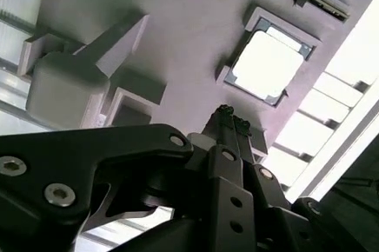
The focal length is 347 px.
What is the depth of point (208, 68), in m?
0.279
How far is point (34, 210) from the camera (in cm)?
6.7
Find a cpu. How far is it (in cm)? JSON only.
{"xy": [268, 65], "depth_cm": 25.9}
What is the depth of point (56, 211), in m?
0.068
